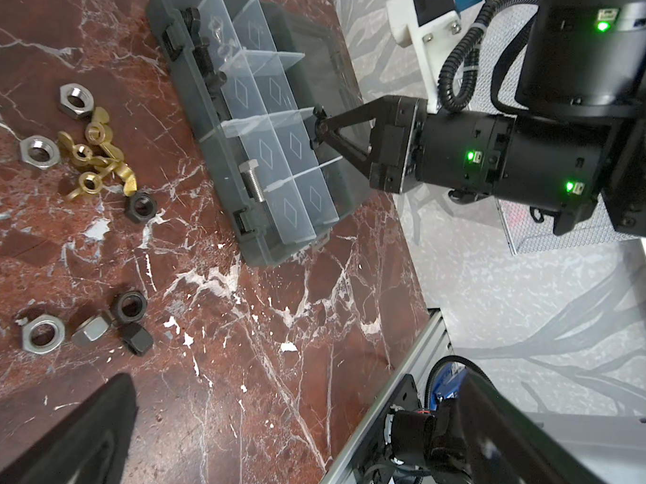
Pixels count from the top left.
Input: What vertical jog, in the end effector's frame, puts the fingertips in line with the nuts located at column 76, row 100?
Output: up 4.3 centimeters
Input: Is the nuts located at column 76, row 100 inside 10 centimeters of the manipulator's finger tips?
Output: no
